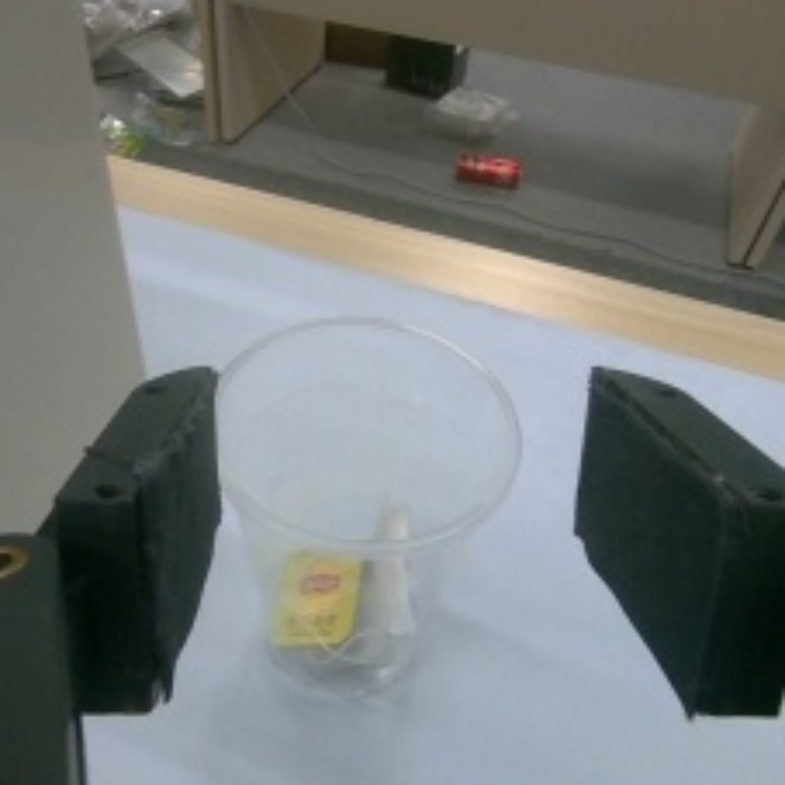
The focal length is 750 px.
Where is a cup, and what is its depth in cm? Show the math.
Location: (364, 416)
Endpoints: (267, 606), (421, 332)
Span in the image = sqrt((421 - 267)^2 + (606 - 332)^2) = 314 px
Physical span ≈ 7.9 cm
Distance from the camera = focal length * physical span / span in the image = 750 * 7.9 / 314 = 18.9 cm
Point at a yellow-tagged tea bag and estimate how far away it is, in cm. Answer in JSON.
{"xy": [312, 617], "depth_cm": 18.5}
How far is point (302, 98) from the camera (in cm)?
193.4
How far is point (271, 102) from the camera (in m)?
1.859
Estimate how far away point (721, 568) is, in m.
0.070
